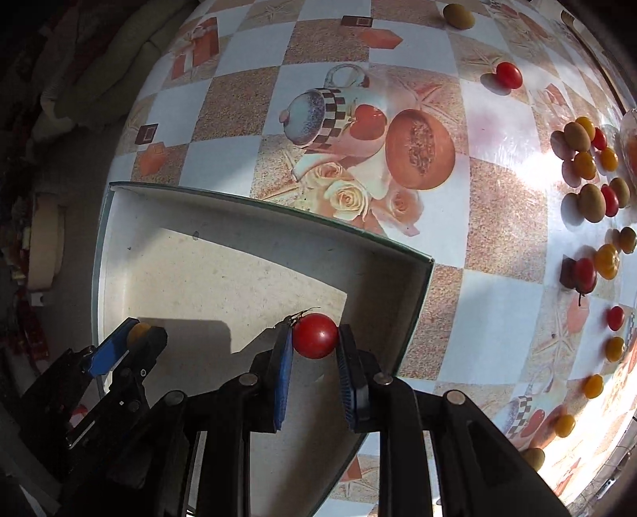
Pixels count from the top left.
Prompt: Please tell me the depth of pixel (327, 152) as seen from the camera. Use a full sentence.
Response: The camera is separated from pixel (327, 152) by 0.128m.

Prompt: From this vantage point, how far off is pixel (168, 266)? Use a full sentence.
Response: Looking through the camera, pixel (168, 266) is about 0.151m away.

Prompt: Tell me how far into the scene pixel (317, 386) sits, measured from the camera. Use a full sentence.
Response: The distance between the lens and pixel (317, 386) is 0.131m.

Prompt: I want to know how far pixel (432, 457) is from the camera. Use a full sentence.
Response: Pixel (432, 457) appears at a camera distance of 0.118m.

